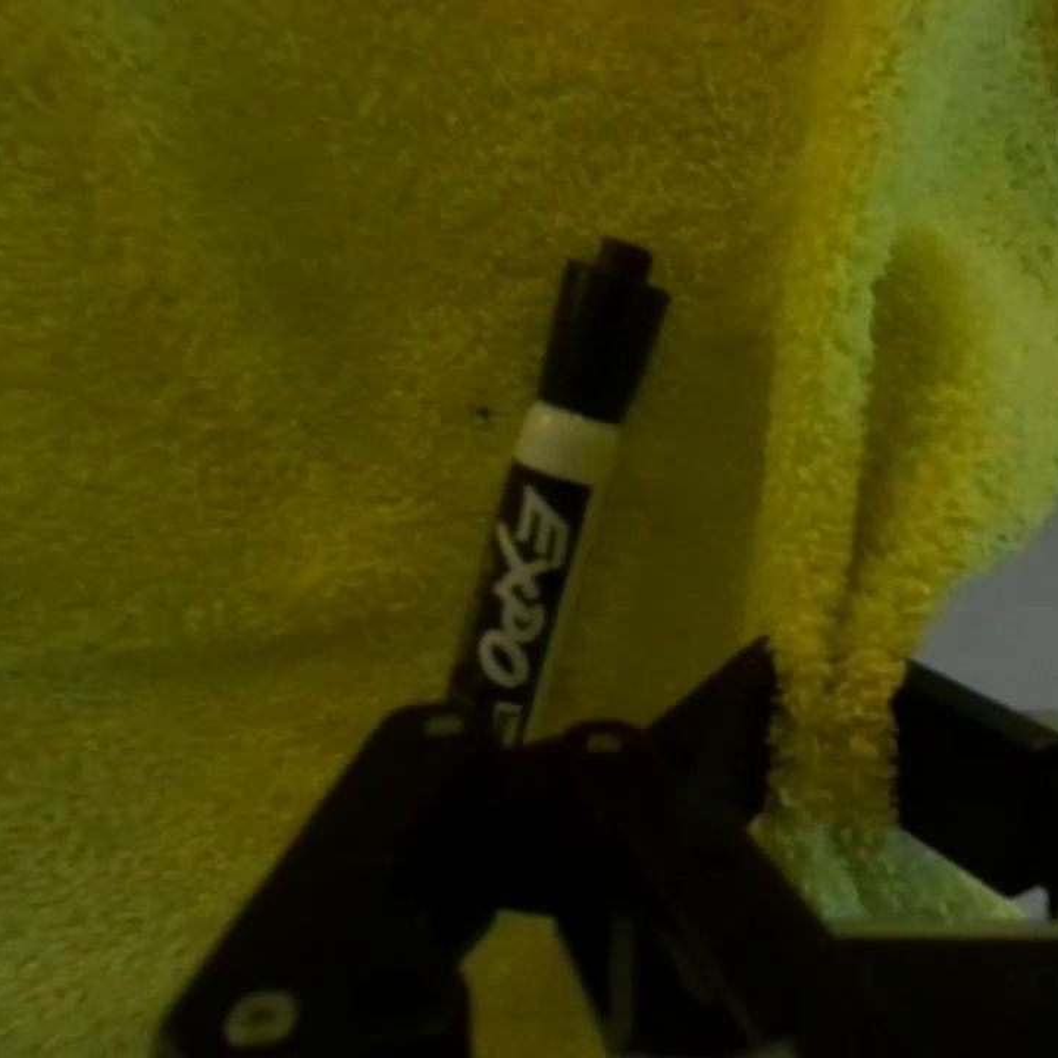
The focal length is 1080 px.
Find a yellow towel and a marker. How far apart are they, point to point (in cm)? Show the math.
Yellow towel: pixel (112, 252), depth ≈ 18.1 cm
Marker: pixel (609, 313), depth ≈ 17.0 cm
Difference across the image ≈ 8.4 cm
Depth difference = 18.1 − 17.0 = 1.1 cm
Straight-line distance = √(difference across the image² + depth difference²) = √(8.4² + 1.1²) = 8.5 cm
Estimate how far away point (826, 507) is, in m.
0.16
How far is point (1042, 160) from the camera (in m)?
0.18
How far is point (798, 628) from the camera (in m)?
0.16
